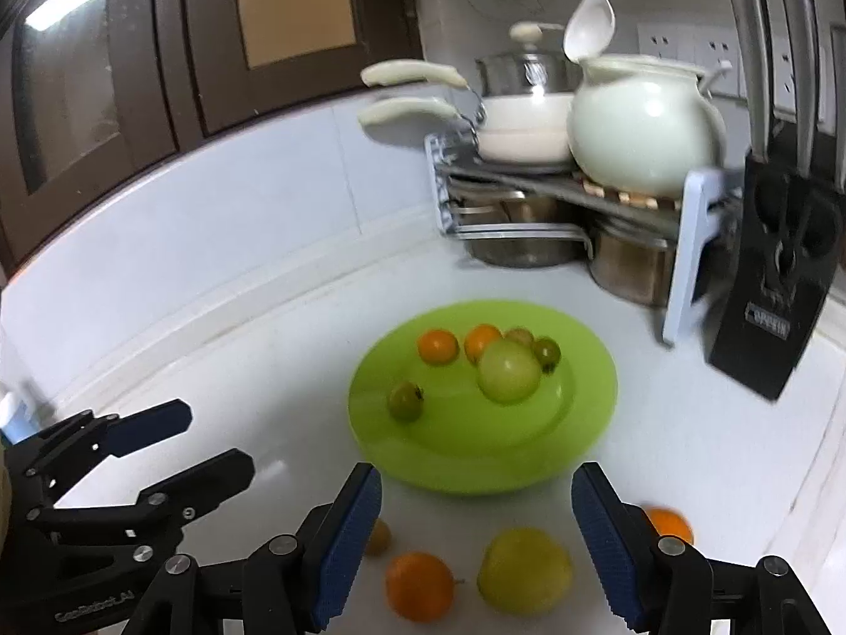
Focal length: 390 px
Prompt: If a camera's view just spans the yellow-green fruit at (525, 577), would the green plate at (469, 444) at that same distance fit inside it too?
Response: No

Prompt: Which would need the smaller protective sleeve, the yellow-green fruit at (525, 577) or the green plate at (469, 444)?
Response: The yellow-green fruit

